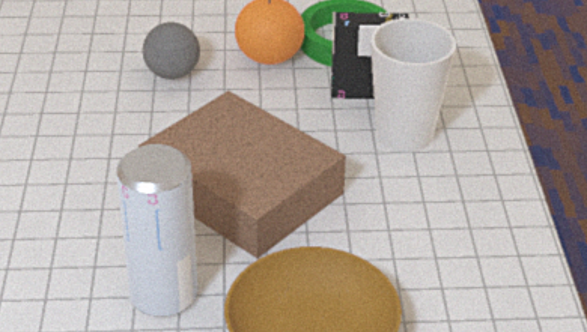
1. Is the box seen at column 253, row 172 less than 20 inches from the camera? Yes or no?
No
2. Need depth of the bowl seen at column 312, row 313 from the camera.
About 34.2 inches
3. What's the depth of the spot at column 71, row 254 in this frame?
About 36.3 inches
